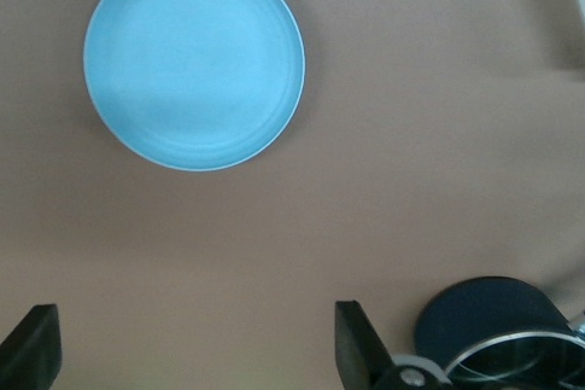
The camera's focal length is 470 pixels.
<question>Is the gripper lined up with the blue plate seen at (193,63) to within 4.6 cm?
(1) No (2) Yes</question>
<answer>1</answer>
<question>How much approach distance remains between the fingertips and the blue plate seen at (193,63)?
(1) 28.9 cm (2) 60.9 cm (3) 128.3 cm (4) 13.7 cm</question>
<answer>1</answer>
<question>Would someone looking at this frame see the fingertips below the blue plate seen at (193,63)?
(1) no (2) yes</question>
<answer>2</answer>
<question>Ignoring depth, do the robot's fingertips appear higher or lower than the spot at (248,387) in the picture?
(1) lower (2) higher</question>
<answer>2</answer>
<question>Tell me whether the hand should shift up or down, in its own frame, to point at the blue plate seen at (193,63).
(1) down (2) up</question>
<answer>2</answer>
